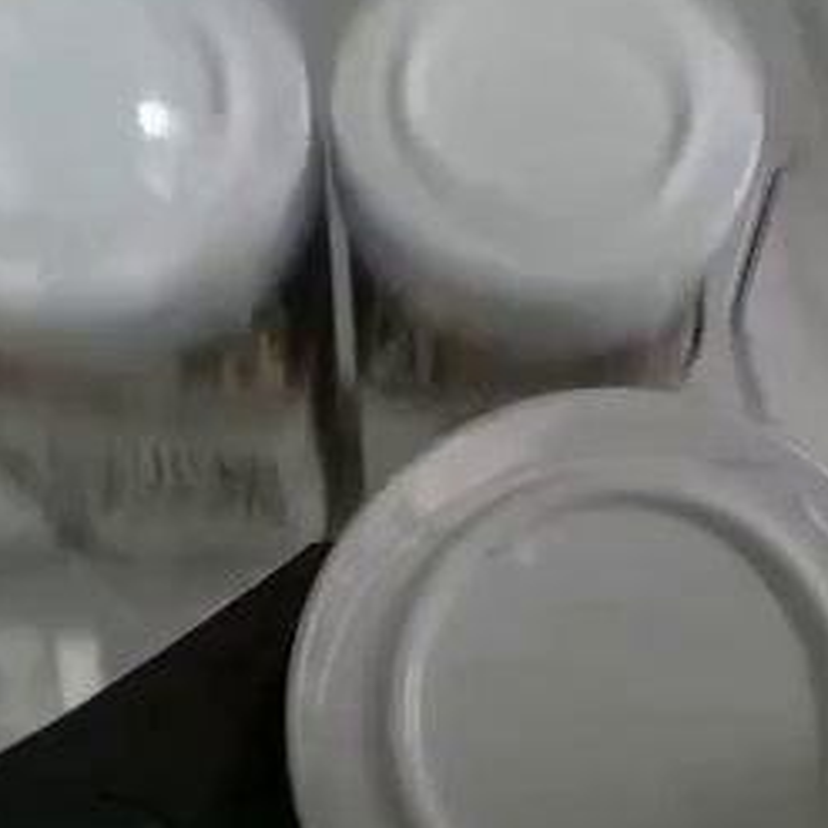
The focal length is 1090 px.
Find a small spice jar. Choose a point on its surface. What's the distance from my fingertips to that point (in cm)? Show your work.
Where the fingertips would meet: pixel (590, 585), depth ≈ 10.9 cm
Small spice jar: pixel (544, 82), depth ≈ 10.9 cm
Forward = object depth − fingertip depth = 10.9 − 10.9 = 0.0 cm
Right of the fingertips ≈ -0.5 cm
Down from the fingertips ≈ -5.0 cm
Total distance = √(forward² + right² + down²) = √(0.0² + (-0.5)² + (-5.0)²) = 5.0 cm
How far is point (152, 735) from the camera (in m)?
0.07
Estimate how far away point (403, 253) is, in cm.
10.5
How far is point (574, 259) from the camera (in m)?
0.10
